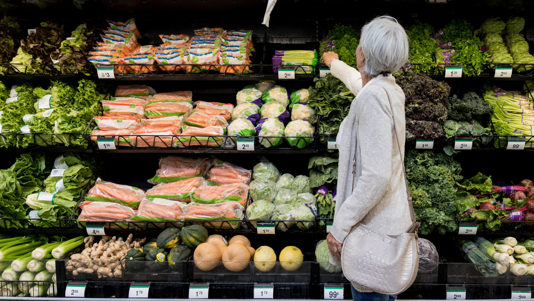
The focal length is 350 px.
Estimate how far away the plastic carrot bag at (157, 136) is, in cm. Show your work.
Edge pixels: (130, 133), (180, 133)
Actual size ≈ 35.1 cm
Size in pixels = 180 − 130 = 50 px
Depth = focal length × actual size ÷ size in pixels = 350 × 35.1 ÷ 50 = 245.7 cm
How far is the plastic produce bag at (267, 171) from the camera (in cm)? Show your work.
Edge pixels: (252, 173), (279, 173)
Actual size ≈ 21.1 cm
Size in pixels = 279 − 252 = 27 px
Depth = focal length × actual size ÷ size in pixels = 350 × 21.1 ÷ 27 = 273.5 cm
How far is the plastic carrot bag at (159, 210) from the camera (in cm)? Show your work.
Edge pixels: (131, 218), (183, 219)
Actual size ≈ 36.7 cm
Size in pixels = √((183 − 131)² + (219 − 218)²) = 52 px
Depth = focal length × actual size ÷ size in pixels = 350 × 36.7 ÷ 52 = 247.0 cm
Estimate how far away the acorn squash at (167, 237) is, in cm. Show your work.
Edge pixels: (157, 238), (180, 238)
Actual size ≈ 15.9 cm
Size in pixels = 180 − 157 = 23 px
Depth = focal length × actual size ÷ size in pixels = 350 × 15.9 ÷ 23 = 242.0 cm
